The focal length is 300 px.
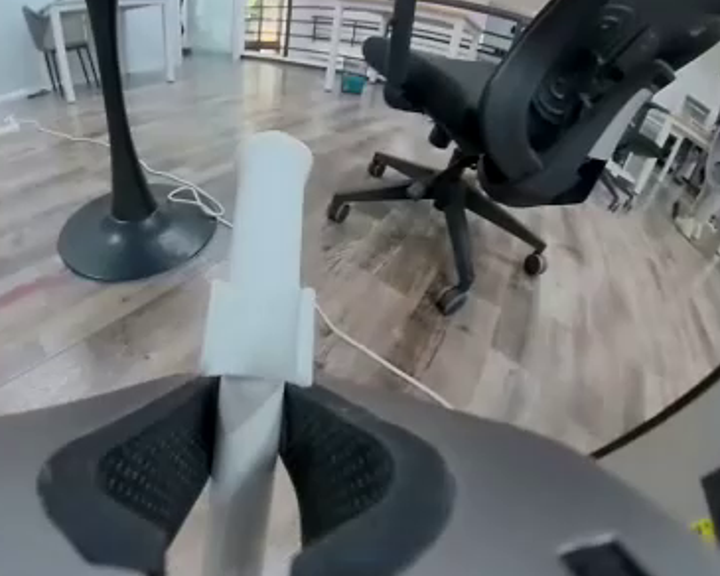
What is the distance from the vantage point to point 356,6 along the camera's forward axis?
5.064 ft

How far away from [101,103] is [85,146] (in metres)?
0.836

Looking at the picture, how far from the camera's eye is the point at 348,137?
1.326 meters

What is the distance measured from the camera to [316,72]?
2.698 meters

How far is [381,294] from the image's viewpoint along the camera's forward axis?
673 mm

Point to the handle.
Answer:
(265, 277)

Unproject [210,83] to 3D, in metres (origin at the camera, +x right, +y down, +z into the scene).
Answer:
(-1.061, -1.558, 1.726)

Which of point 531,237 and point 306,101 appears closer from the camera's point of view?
point 531,237

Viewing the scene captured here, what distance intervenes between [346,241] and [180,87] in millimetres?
1964

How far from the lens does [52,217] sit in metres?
0.507

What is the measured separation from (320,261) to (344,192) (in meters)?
0.202

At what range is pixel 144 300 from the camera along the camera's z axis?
47.9 centimetres

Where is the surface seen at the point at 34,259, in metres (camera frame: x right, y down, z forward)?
(-0.725, -0.028, 0.418)

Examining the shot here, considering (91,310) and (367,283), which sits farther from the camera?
(367,283)

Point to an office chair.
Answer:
[555,89]

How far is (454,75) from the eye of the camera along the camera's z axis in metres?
0.490

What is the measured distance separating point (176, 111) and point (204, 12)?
2.960 meters

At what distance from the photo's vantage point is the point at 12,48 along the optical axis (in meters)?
0.784

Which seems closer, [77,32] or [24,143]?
[24,143]
